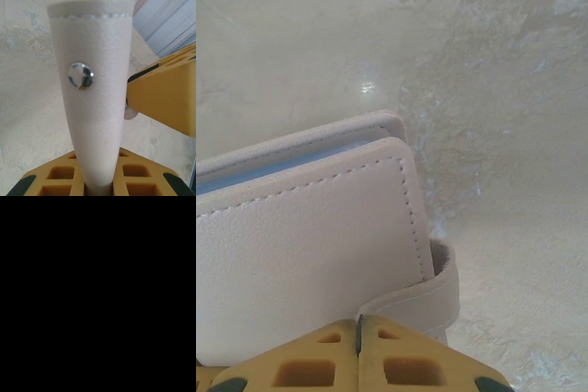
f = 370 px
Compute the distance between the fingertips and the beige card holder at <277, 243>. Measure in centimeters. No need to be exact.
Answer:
3 centimetres
